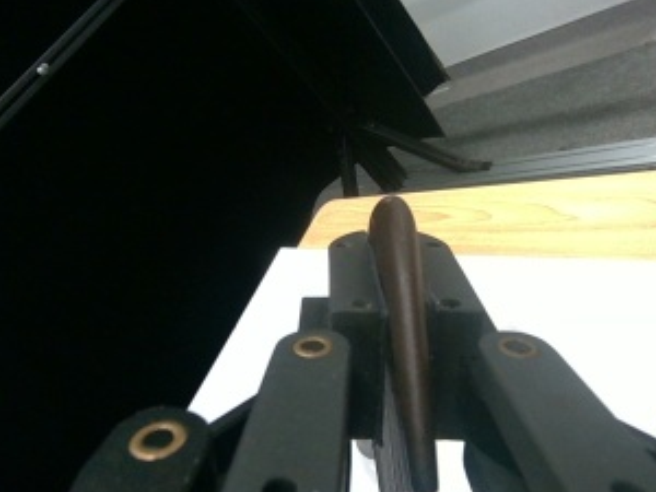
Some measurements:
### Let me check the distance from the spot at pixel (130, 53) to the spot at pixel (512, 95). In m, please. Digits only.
1.169

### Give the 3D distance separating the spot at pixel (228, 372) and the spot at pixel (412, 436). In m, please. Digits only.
0.517

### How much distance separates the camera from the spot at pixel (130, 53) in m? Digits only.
1.148

